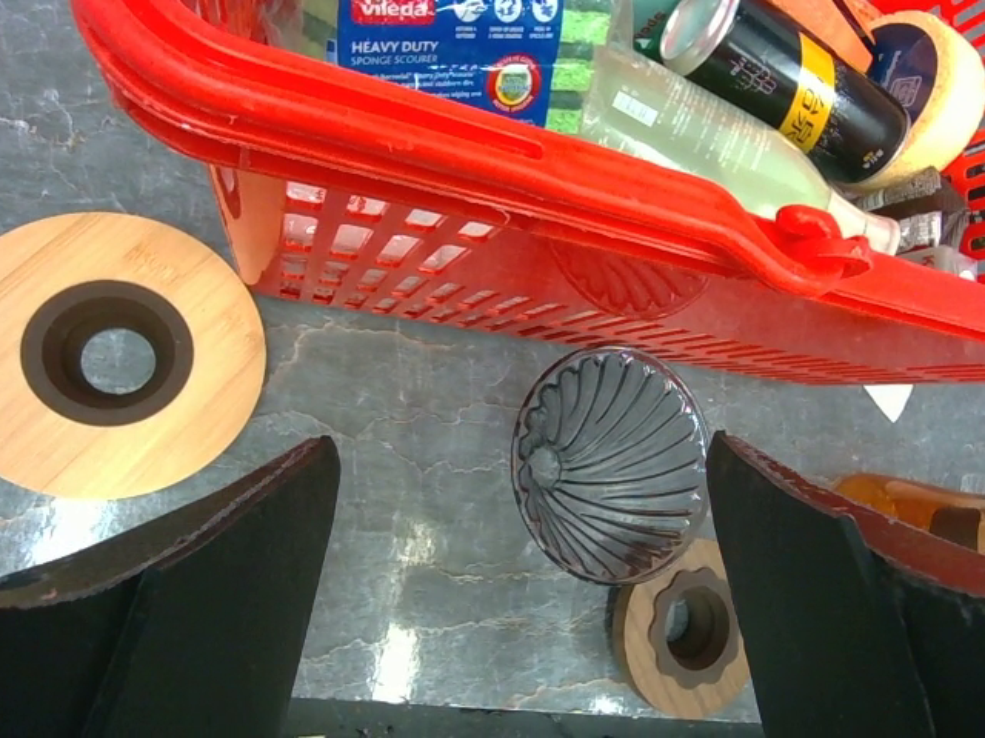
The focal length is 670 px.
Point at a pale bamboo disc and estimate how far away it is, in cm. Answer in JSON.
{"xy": [86, 272], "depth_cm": 27.0}
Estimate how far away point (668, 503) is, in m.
0.331
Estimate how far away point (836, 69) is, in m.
0.355
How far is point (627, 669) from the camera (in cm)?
35.8
